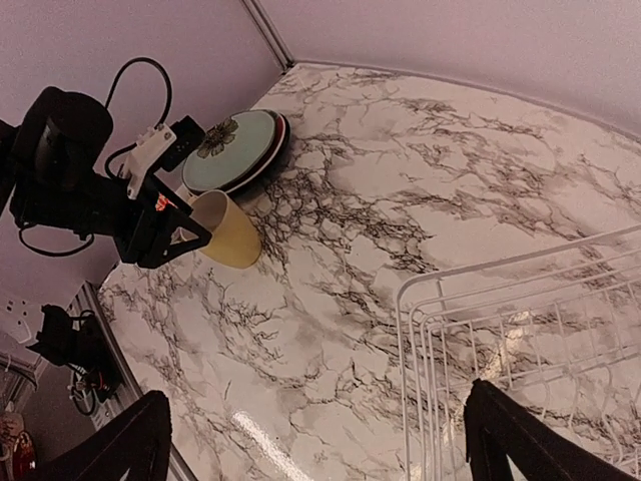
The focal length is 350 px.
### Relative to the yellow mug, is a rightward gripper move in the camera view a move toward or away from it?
away from

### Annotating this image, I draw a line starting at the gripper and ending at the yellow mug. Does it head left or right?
left

